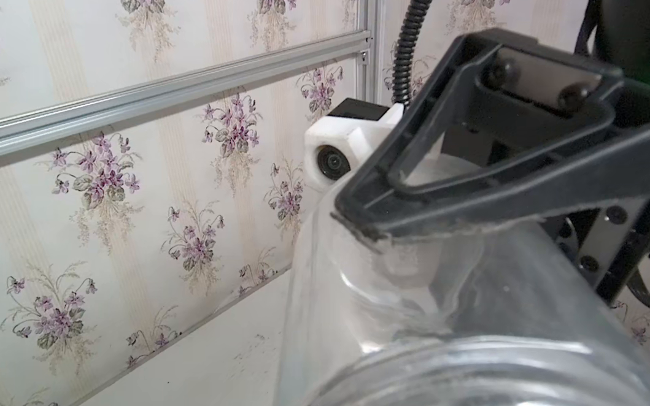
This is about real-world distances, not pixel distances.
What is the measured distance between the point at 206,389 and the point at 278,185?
37.5 centimetres

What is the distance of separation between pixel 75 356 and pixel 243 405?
0.875 ft

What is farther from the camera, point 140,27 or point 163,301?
point 163,301

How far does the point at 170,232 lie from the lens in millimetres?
664

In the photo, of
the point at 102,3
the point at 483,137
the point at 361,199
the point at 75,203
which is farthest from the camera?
the point at 75,203

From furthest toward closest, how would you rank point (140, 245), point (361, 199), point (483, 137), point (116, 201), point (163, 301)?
1. point (163, 301)
2. point (140, 245)
3. point (116, 201)
4. point (483, 137)
5. point (361, 199)

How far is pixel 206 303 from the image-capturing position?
2.473 feet

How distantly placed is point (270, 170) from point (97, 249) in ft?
1.100

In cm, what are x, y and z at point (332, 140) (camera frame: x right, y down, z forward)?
(0.3, -2.8, 20.4)

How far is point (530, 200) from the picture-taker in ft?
0.326

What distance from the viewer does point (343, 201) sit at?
9.6 centimetres

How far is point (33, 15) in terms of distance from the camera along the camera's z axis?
18.06 inches

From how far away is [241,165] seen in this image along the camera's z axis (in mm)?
741

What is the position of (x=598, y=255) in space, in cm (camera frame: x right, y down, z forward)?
(9.3, 1.7, 15.0)

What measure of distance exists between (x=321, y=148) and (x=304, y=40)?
0.602 m

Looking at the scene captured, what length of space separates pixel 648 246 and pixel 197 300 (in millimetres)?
701

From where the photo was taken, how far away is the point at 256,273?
0.830m

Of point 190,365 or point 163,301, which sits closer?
point 190,365

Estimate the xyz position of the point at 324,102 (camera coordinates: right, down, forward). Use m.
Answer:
(-0.005, -0.189, 0.847)

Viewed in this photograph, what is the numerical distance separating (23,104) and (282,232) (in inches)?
19.79

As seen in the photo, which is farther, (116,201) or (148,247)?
(148,247)

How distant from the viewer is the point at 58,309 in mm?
560

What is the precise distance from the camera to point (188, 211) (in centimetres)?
68.2
